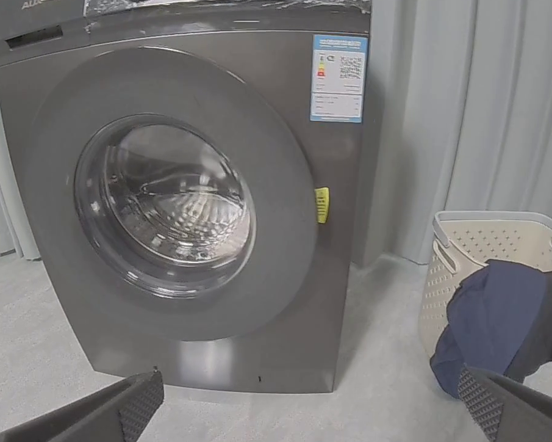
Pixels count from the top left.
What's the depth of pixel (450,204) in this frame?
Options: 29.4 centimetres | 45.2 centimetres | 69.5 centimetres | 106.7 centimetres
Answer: 106.7 centimetres
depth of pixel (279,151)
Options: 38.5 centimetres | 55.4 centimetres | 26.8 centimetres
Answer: 38.5 centimetres
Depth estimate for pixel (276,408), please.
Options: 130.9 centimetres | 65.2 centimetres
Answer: 65.2 centimetres
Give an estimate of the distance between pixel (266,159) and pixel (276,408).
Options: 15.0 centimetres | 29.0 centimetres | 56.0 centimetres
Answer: 56.0 centimetres
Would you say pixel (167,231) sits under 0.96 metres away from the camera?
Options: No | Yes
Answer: Yes
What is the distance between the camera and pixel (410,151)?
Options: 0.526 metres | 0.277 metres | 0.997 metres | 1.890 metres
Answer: 0.997 metres
